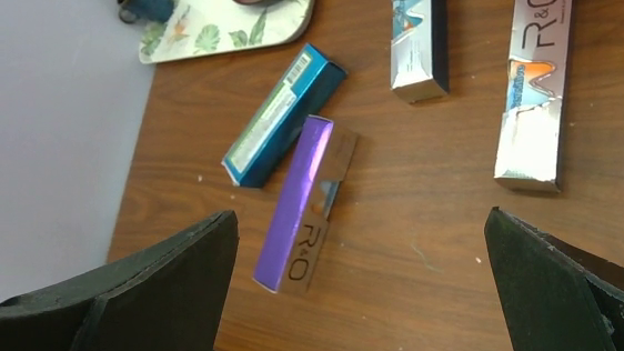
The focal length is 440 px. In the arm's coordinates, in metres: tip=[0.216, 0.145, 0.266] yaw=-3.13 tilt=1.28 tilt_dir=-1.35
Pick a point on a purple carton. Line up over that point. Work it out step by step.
Purple carton: at (326, 143)
Spot straight below the gripper: (546, 275)
Offset right in the picture ~ -0.187 m
Offset up in the picture ~ 0.139 m
Picture right, in the arm's axes = (cos(yaw), sin(yaw)) = (cos(-3.13), sin(-3.13)) = (-1.000, -0.012)
Picture up, in the arm's axes = (-sin(yaw), cos(yaw)) = (0.012, -1.000)
Move = offset right * picture right + offset up * picture up = -0.187 * (-1.000, -0.012) + 0.139 * (0.012, -1.000) = (0.189, -0.137) m
Goal = tip + move = (0.216, 0.145) + (0.189, -0.137) = (0.405, 0.008) m
Length of the move = sqrt(0.189**2 + (-0.137)**2) = 0.233 m
Lined up to begin with (within 0.02 m)? 0.233 >= 0.02, so no
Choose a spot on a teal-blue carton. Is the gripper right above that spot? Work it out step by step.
Teal-blue carton: at (312, 77)
Spot straight below the gripper: (546, 275)
Offset right in the picture ~ -0.215 m
Offset up in the picture ~ 0.229 m
Picture right, in the arm's axes = (cos(yaw), sin(yaw)) = (cos(-3.13), sin(-3.13)) = (-1.000, -0.012)
Picture up, in the arm's axes = (-sin(yaw), cos(yaw)) = (0.012, -1.000)
Move = offset right * picture right + offset up * picture up = -0.215 * (-1.000, -0.012) + 0.229 * (0.012, -1.000) = (0.218, -0.226) m
Goal = tip + move = (0.216, 0.145) + (0.218, -0.226) = (0.434, -0.081) m
Length of the move = sqrt(0.218**2 + (-0.226)**2) = 0.314 m
Lined up (within 0.02 m)? 0.314 >= 0.02, so no
